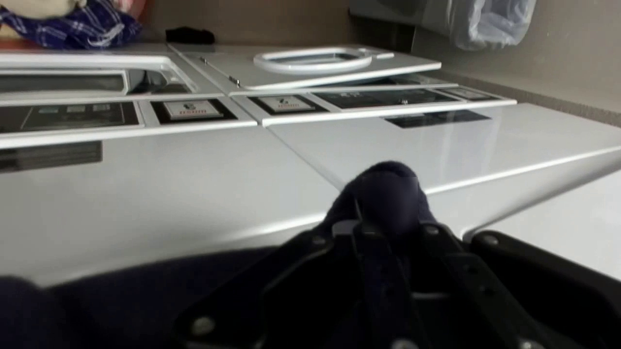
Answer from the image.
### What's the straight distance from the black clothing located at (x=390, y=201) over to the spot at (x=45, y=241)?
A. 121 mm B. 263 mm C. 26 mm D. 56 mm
B. 263 mm

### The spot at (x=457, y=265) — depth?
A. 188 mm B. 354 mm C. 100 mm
C. 100 mm

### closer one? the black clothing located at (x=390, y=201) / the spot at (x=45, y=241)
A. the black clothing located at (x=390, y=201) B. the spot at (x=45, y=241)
A. the black clothing located at (x=390, y=201)

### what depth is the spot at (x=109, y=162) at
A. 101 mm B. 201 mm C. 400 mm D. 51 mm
C. 400 mm

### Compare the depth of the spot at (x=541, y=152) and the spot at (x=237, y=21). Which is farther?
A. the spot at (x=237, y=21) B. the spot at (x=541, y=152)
A. the spot at (x=237, y=21)

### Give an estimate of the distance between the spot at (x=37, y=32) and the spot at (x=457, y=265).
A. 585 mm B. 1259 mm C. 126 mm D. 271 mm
B. 1259 mm

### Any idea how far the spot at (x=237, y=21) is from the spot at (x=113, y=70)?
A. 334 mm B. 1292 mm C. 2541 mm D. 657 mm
D. 657 mm

